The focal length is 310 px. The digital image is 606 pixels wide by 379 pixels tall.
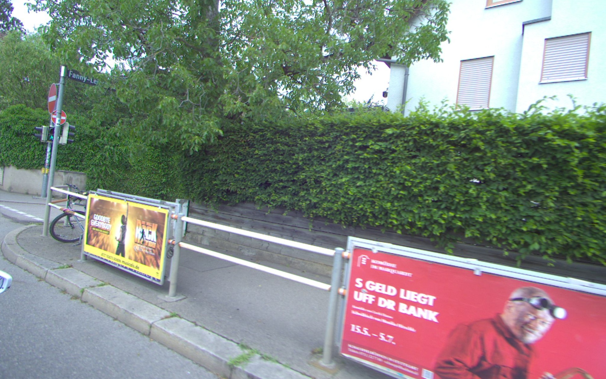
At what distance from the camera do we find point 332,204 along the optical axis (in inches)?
205

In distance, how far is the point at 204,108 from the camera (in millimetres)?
5693

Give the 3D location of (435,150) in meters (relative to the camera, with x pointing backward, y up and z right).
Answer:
(-4.46, 0.65, 1.87)

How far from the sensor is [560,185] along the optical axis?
12.1 ft

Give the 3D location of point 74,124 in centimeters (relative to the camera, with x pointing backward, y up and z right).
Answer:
(-1386, 315, -1022)

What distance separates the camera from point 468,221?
13.9 feet

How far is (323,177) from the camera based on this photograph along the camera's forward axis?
521cm

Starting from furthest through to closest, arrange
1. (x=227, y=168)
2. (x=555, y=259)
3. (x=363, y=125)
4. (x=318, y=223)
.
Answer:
(x=227, y=168) → (x=318, y=223) → (x=363, y=125) → (x=555, y=259)

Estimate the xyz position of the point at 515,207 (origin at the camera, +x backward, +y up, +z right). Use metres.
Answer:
(-4.02, -0.12, 2.72)

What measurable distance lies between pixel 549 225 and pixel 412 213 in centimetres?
161

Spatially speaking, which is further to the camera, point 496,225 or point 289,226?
point 289,226

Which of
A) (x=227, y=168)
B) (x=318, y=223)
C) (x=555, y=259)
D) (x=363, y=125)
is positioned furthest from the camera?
(x=227, y=168)

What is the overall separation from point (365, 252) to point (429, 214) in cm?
124

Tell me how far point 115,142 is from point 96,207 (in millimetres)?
12141

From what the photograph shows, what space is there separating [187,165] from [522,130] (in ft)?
19.7

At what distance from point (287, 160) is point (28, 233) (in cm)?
541

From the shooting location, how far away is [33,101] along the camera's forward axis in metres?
15.8

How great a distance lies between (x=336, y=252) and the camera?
5.44 m

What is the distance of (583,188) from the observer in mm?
3605

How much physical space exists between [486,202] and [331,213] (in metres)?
2.26

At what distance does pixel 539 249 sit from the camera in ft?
12.2

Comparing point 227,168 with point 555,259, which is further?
point 227,168

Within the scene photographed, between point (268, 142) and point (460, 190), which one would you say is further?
point (268, 142)
